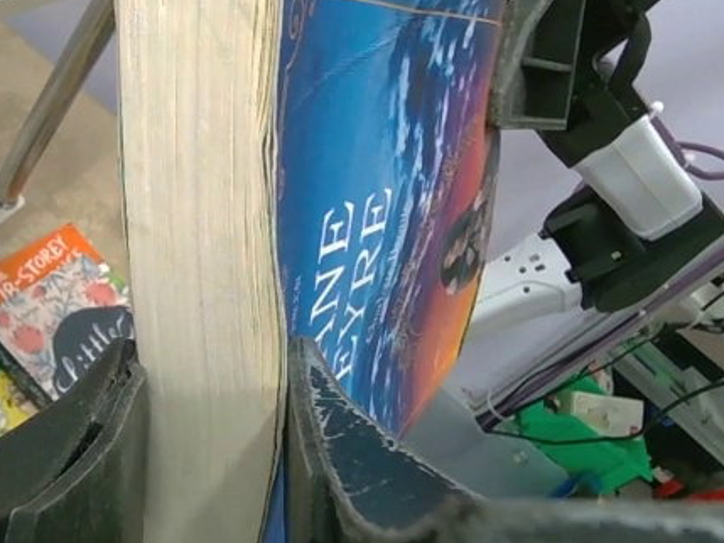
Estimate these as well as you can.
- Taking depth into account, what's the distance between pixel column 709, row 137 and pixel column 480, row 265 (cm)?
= 59.1
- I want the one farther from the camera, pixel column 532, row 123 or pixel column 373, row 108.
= pixel column 532, row 123
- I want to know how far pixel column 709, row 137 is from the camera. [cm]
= 78.8
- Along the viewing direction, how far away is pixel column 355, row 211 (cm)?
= 15.9
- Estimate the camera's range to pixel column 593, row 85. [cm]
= 41.9
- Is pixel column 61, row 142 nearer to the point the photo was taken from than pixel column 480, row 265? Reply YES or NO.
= NO
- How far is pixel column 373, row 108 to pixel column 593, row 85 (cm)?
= 30.0
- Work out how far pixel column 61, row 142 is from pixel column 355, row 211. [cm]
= 74.8
